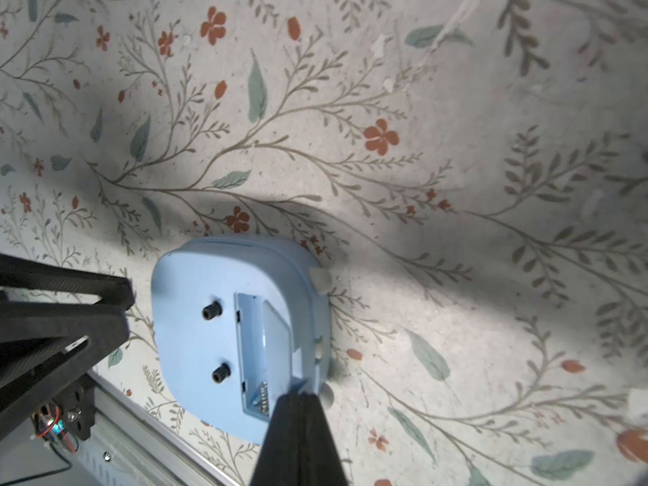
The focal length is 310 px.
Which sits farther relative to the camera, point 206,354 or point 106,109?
point 106,109

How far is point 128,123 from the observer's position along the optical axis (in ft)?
0.642

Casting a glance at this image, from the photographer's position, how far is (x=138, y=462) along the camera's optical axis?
277mm

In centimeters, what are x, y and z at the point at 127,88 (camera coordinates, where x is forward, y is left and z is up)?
(18.9, 12.9, 9.5)

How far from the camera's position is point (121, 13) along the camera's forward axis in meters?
0.179

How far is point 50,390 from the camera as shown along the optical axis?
4.90 inches

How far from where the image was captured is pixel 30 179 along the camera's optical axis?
0.846 ft

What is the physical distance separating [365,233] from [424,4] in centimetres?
8.9

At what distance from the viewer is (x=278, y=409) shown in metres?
0.085

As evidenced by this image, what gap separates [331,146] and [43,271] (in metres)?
0.153

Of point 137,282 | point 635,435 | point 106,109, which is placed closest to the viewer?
point 635,435

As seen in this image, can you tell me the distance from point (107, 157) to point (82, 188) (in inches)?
1.73

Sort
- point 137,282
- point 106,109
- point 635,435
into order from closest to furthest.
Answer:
1. point 635,435
2. point 106,109
3. point 137,282

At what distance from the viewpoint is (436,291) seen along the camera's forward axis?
141 mm

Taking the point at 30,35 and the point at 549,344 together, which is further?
the point at 30,35

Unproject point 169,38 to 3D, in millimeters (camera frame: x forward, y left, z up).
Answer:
(169, 90, 111)

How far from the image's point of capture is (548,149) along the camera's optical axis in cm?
11.6

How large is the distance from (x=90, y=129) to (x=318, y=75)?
0.606 ft

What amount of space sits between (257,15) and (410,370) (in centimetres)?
17.9

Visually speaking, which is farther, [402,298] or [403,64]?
[402,298]

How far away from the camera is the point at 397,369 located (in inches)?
6.16

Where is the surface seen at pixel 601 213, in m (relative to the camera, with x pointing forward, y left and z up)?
(0.114, -0.096, 0.010)

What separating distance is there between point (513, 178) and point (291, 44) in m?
0.111
